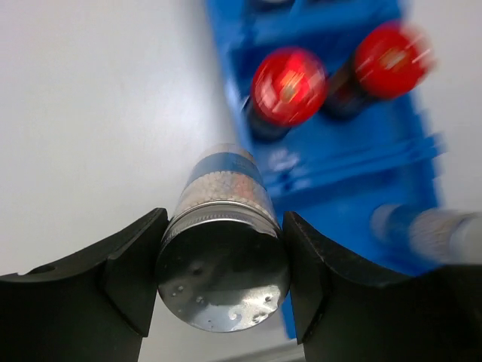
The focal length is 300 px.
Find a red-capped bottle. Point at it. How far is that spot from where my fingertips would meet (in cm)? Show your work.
Where the fingertips would meet: at (224, 217), depth ≈ 14.9 cm
Red-capped bottle: at (288, 87), depth ≈ 25.0 cm
Forward = object depth - fingertip depth = 25.0 - 14.9 = 10.1 cm
Right of the fingertips ≈ 5.1 cm
Down from the fingertips ≈ -9.9 cm
Straight-line distance = √(forward² + right² + down²) = √(10.1² + 5.1² + (-9.9)²) = 15.0 cm
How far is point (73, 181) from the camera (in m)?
0.376
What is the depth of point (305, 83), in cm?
25.0
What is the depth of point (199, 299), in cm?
11.3
